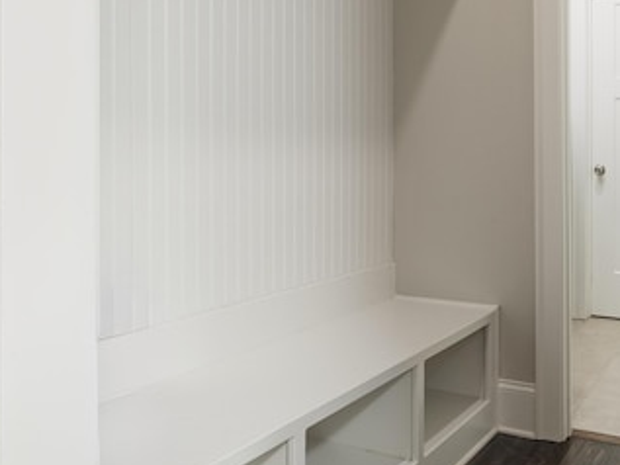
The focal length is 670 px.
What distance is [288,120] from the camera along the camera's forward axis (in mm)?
2118

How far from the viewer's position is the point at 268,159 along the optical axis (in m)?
2.06

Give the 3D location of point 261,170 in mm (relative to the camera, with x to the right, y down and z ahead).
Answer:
(-138, -186, 2038)

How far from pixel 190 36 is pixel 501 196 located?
120 centimetres

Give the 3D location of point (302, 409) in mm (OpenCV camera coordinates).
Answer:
(-9, 383, 1555)

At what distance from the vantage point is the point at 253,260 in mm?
2028

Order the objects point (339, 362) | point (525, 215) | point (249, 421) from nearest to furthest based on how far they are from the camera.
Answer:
point (249, 421) < point (339, 362) < point (525, 215)

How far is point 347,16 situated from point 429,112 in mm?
472

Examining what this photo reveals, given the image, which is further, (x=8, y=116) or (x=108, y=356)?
(x=108, y=356)

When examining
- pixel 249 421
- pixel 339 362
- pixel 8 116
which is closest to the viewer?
pixel 8 116

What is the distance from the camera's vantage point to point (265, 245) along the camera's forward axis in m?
2.07

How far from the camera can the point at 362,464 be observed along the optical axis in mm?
1983

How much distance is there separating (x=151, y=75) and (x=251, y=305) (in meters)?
0.71

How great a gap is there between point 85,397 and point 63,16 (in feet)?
1.50

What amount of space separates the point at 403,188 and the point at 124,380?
1.27 metres

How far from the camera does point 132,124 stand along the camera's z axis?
167 cm

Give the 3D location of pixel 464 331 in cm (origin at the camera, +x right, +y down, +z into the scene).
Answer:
(50, 32, 217)

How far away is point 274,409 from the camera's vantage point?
1.57m

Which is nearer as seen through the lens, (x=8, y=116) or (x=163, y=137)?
(x=8, y=116)

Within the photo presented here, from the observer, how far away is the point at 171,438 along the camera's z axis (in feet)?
4.77

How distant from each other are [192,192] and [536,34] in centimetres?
125

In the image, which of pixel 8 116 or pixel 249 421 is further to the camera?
pixel 249 421

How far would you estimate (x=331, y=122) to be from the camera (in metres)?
2.29
